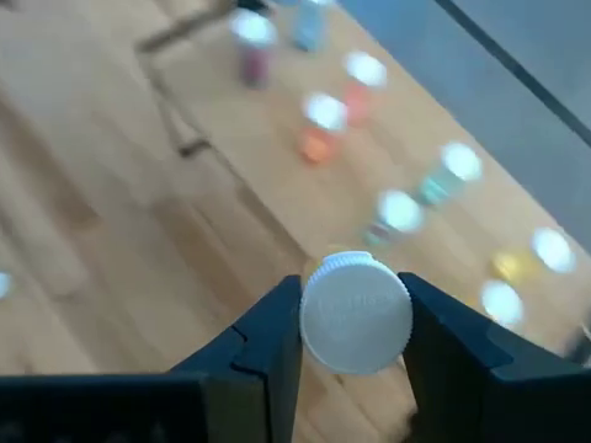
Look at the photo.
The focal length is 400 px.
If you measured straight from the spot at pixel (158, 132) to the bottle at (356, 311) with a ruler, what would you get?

It's about 18.5 in.

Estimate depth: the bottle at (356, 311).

3.5 in or so.

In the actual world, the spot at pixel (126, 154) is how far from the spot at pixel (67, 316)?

Estimated: 7.6 in.

